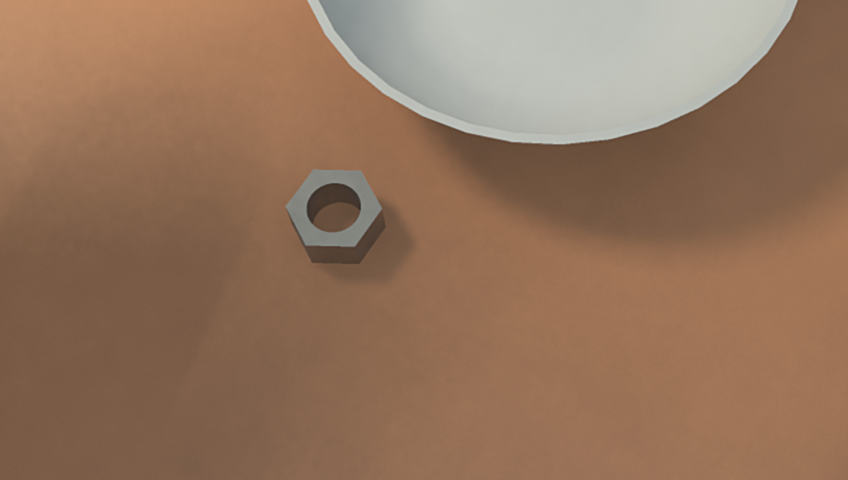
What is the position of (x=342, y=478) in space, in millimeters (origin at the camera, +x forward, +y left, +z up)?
(353, 23, -68)

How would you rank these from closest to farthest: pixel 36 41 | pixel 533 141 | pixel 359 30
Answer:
pixel 533 141 < pixel 359 30 < pixel 36 41

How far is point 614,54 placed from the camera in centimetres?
40.2

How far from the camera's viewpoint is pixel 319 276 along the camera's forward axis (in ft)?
1.247

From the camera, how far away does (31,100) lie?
0.412 meters

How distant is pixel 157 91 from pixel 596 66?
146 millimetres

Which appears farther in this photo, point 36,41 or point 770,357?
point 36,41

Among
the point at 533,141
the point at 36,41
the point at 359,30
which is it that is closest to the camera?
the point at 533,141

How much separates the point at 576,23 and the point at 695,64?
0.146 feet

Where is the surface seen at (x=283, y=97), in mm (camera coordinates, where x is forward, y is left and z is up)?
(407, 46, 47)

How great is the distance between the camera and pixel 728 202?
1.255 ft

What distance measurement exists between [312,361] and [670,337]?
4.20 inches

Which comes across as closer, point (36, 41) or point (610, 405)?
point (610, 405)

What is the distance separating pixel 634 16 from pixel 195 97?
148mm

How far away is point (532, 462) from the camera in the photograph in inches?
13.87

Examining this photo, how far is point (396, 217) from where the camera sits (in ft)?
1.269

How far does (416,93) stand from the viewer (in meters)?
0.378

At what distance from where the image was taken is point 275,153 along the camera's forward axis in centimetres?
39.9

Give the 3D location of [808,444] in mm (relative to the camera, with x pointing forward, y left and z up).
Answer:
(350, -109, -58)

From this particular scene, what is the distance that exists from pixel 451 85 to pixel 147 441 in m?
0.145

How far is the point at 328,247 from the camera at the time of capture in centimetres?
37.0

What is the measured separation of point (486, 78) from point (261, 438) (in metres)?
0.136

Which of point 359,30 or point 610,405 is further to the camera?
point 359,30
